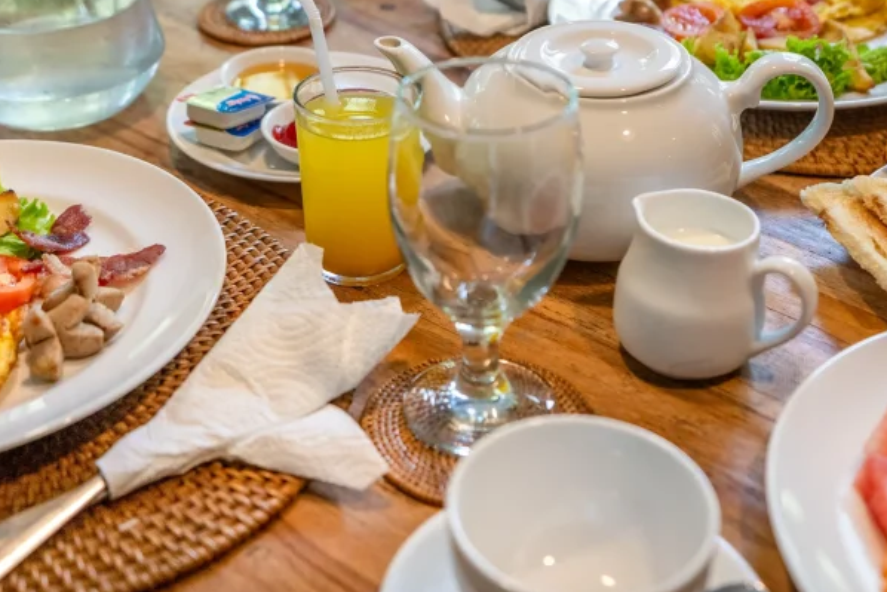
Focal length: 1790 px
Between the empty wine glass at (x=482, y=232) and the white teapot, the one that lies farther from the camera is the white teapot.
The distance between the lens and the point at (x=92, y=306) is 33 in.
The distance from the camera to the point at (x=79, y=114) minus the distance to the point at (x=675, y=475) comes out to 14 in.
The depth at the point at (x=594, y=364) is 34 in.
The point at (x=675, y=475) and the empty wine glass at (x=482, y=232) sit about 5 in from each other.
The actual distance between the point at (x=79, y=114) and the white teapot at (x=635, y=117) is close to 14 in.
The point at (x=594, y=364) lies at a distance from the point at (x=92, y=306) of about 9 in.
